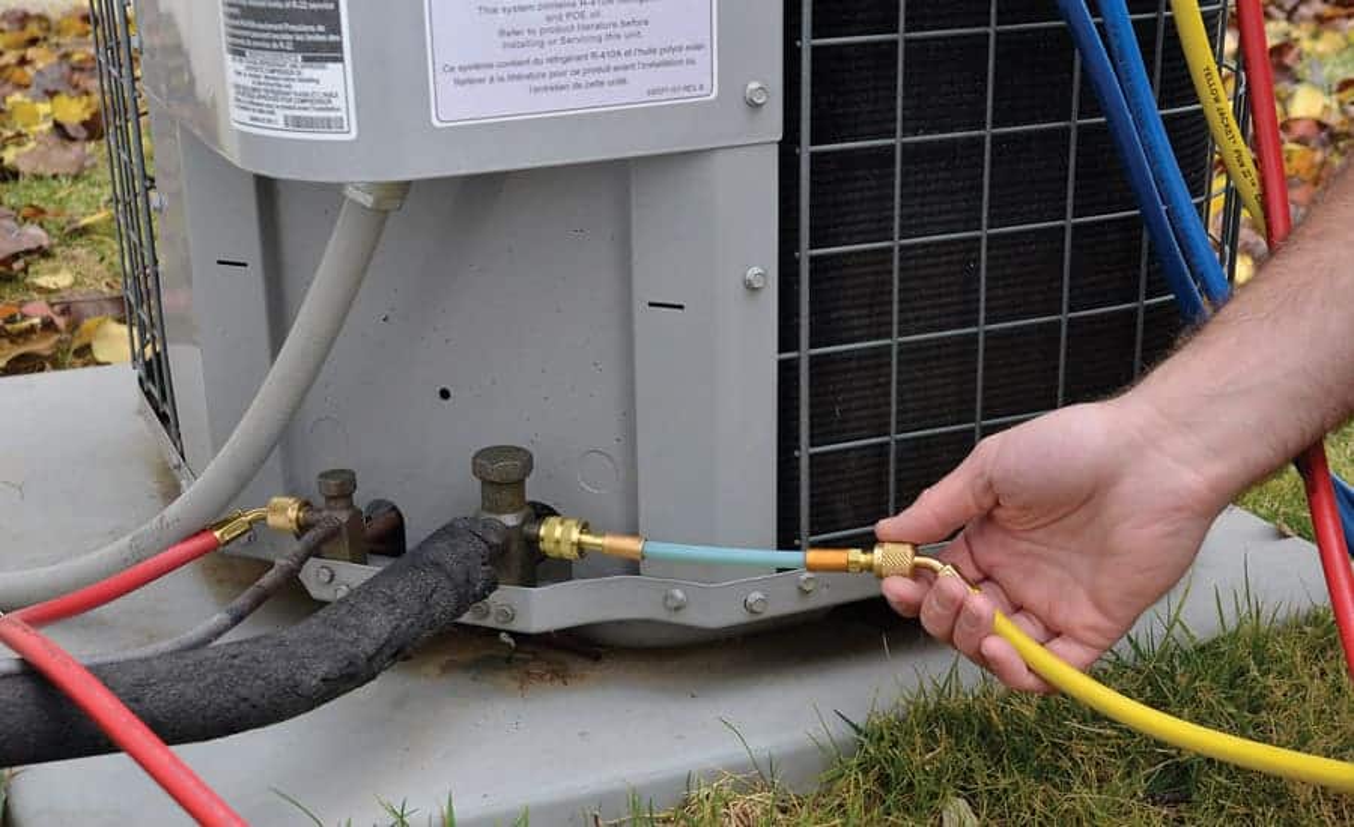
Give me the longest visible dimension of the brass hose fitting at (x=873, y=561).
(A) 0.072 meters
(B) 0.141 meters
(A) 0.072 meters
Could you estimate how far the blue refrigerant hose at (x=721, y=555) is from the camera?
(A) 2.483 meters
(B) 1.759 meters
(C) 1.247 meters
(C) 1.247 meters
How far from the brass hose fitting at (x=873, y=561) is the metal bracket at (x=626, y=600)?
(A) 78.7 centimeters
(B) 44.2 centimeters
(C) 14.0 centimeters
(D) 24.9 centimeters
(C) 14.0 centimeters
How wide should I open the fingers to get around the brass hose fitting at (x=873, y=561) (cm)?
1.4 centimeters
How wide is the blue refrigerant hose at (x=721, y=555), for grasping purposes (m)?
0.008 meters
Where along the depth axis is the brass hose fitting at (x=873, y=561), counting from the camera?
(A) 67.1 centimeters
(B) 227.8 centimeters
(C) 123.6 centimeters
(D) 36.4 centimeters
(C) 123.6 centimeters
